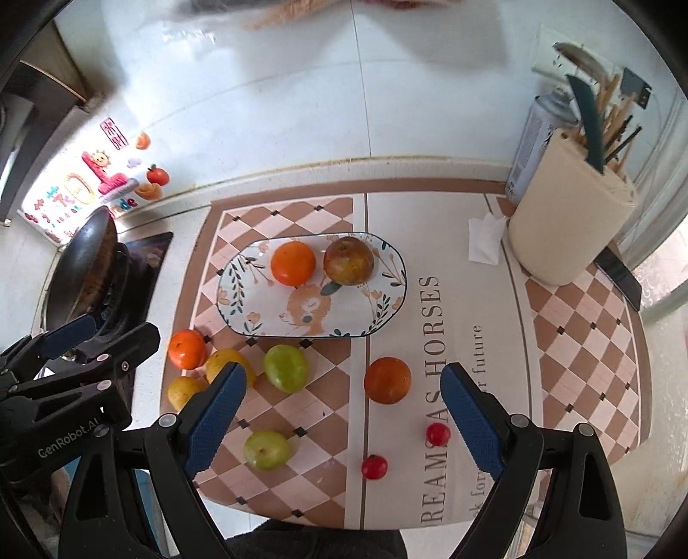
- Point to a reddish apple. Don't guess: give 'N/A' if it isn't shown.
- <348, 255>
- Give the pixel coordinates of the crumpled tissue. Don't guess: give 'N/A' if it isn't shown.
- <483, 239>
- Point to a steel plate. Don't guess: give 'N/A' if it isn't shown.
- N/A
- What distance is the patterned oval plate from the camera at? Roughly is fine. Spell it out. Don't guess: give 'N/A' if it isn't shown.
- Thirty-seven centimetres.
